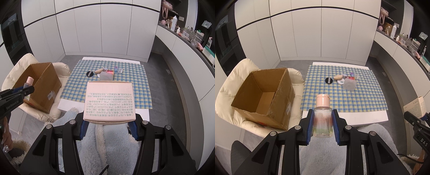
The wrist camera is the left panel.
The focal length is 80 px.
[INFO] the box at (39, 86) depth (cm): 35
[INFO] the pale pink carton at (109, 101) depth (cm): 8
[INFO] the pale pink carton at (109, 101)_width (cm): 5
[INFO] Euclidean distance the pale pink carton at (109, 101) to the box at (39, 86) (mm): 466
